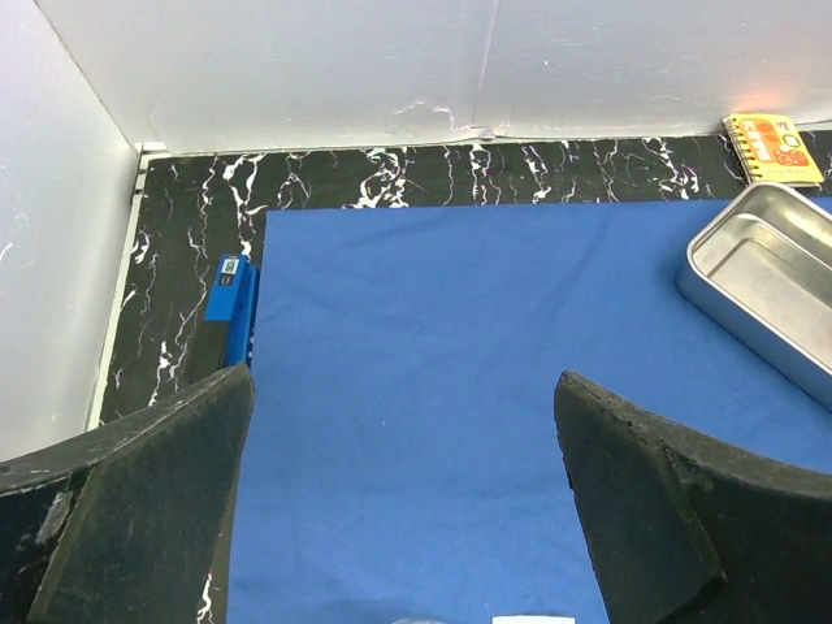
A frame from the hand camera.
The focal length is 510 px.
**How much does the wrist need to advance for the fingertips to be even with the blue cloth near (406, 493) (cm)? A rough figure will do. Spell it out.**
Seven centimetres

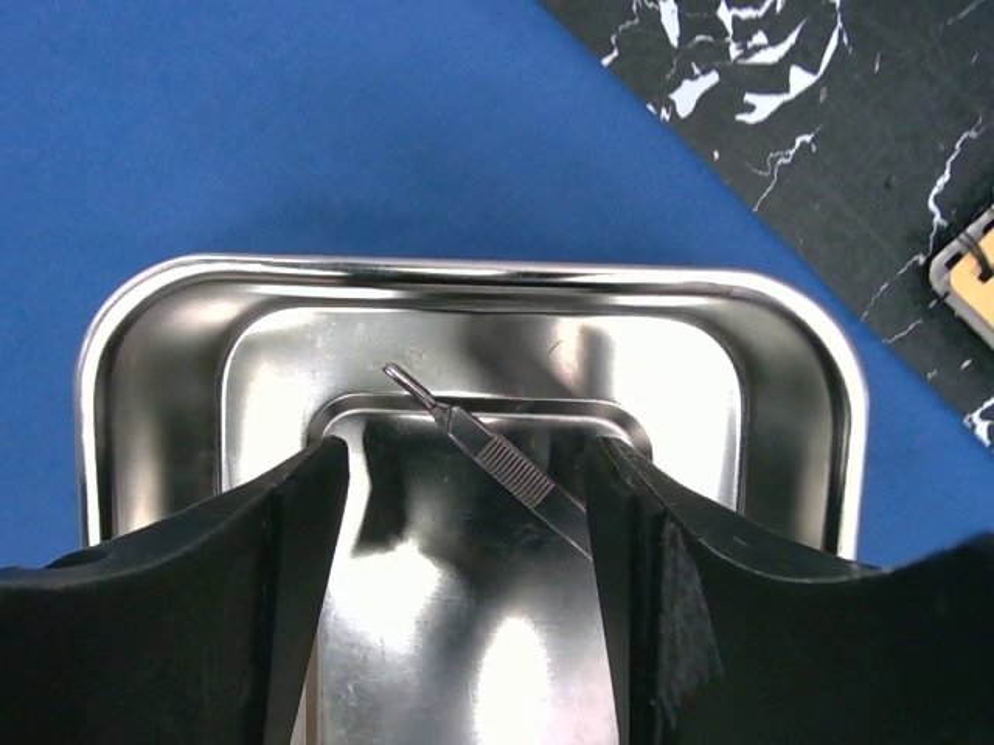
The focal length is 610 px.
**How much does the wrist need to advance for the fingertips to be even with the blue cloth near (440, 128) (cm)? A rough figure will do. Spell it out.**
Seven centimetres

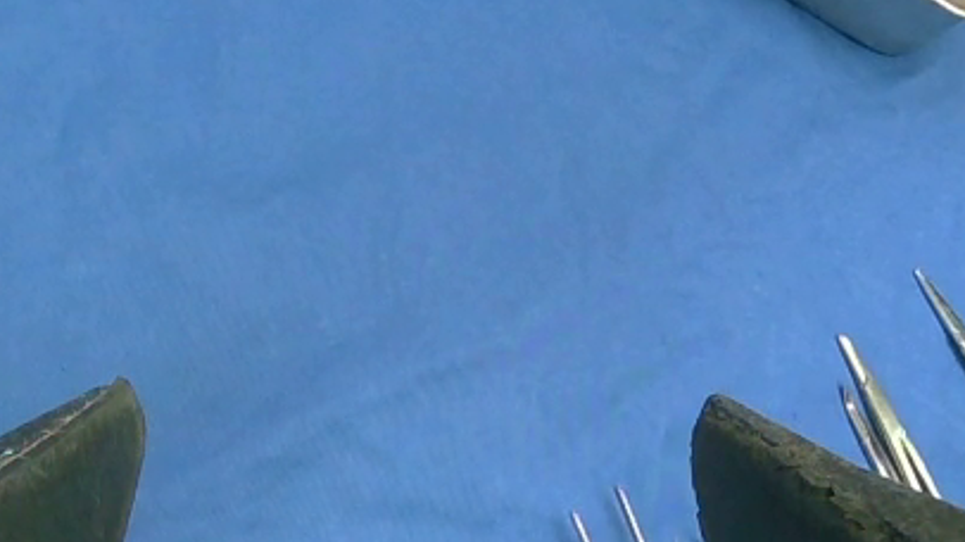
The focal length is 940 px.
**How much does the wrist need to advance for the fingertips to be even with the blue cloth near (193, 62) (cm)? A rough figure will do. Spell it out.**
Eighteen centimetres

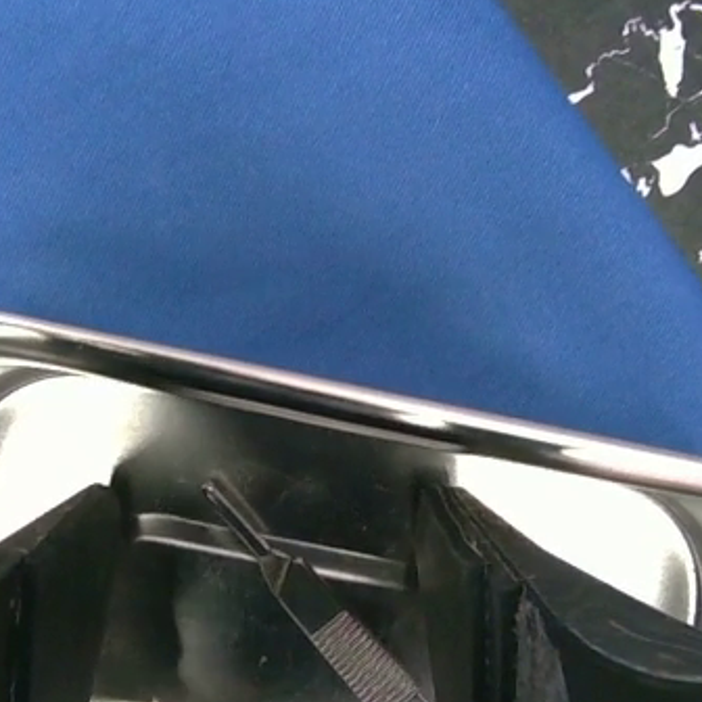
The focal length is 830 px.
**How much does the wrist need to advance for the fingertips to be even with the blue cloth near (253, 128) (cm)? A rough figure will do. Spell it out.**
Five centimetres

